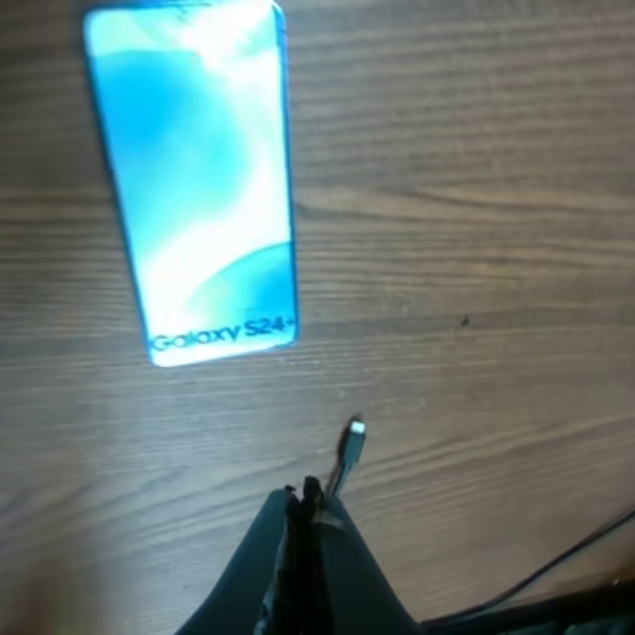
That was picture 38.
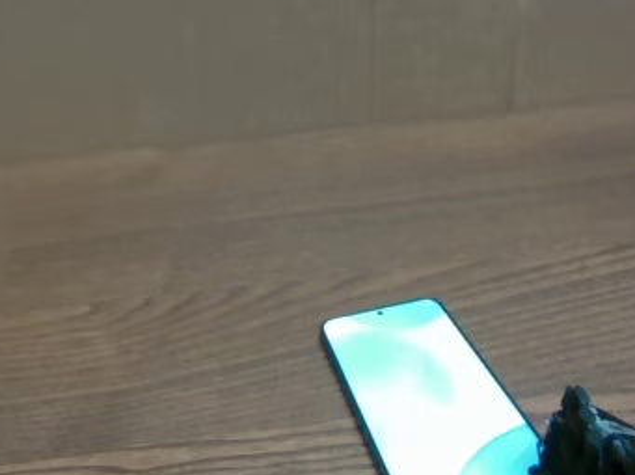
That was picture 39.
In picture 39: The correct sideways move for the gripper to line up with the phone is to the right.
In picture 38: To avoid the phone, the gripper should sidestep right.
